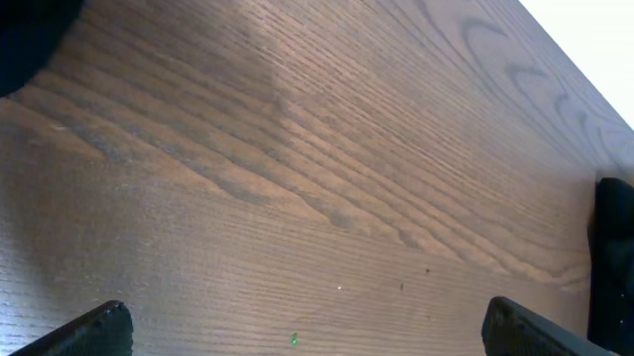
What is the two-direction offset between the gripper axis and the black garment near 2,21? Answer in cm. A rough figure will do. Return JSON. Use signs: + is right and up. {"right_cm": -13, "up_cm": 7}
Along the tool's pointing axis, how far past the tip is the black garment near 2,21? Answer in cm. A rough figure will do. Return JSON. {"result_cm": 10}
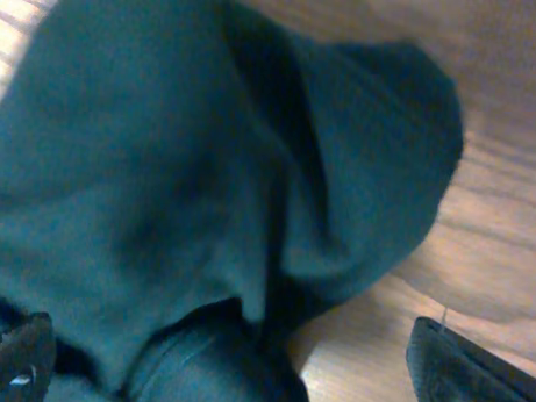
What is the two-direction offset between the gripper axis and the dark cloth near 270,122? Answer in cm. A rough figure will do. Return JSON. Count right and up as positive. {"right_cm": 2, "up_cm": 4}
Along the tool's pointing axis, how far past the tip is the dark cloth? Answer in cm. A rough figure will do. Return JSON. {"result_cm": 8}
